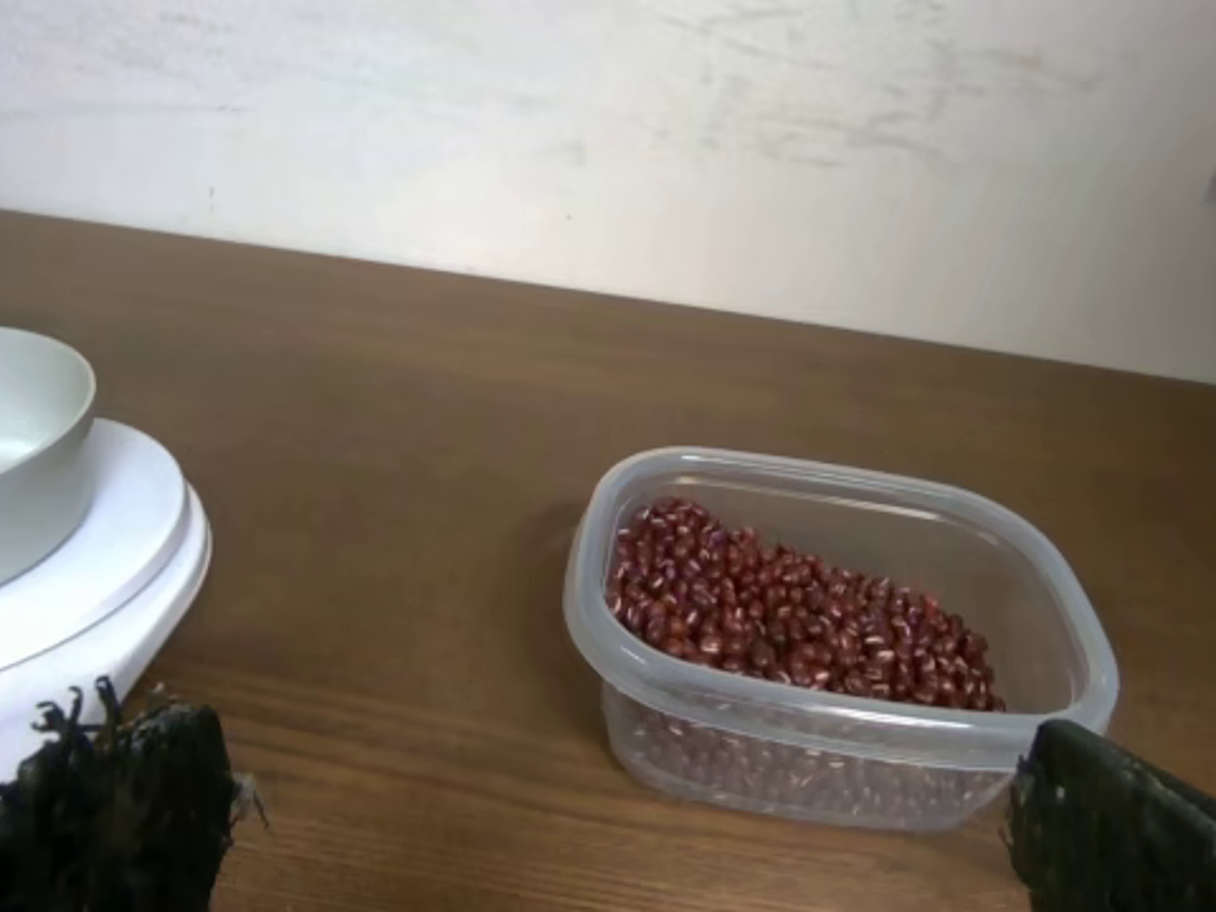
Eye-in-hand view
From the image, the width of the container located at (x=738, y=743) is estimated at 15.3 cm.
